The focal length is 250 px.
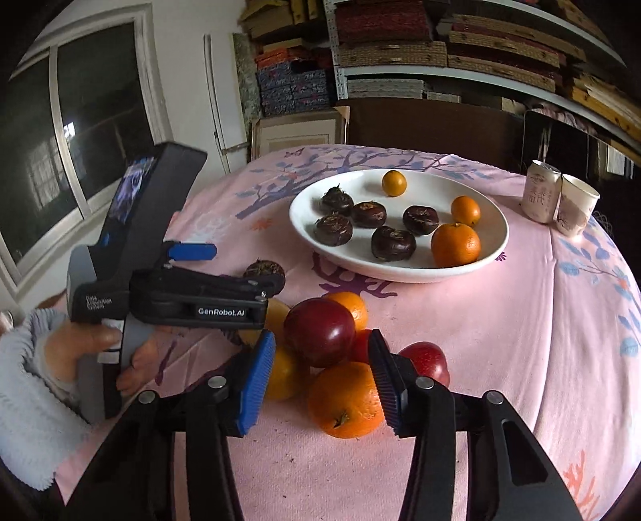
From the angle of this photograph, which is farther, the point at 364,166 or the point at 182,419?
the point at 364,166

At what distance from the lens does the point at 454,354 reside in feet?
0.507

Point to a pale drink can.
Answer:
(541,197)

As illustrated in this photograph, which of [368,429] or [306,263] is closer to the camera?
[368,429]

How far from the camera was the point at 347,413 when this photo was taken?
0.339 ft

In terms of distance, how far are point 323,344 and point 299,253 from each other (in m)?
0.157

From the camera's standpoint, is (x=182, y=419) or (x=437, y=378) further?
(x=437, y=378)

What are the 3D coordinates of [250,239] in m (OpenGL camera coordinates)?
(-0.091, 0.043, -0.303)

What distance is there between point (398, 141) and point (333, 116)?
0.355 m

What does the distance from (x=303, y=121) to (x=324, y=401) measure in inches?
54.42

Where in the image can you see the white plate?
[494,250]

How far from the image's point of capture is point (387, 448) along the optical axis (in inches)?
4.44

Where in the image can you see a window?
(72, 132)

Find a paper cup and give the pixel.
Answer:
[576,208]

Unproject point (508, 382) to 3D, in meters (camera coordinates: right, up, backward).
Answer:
(0.131, -0.077, -0.124)

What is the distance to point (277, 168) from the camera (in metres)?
0.529

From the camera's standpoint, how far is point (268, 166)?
55.4 cm

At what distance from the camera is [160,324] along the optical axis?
0.111 m

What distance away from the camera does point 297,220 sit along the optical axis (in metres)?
0.260

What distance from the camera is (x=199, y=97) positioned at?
1.008m

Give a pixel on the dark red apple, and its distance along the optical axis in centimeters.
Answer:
(319, 332), 12.5 centimeters

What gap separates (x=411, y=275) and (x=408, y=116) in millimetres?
1112
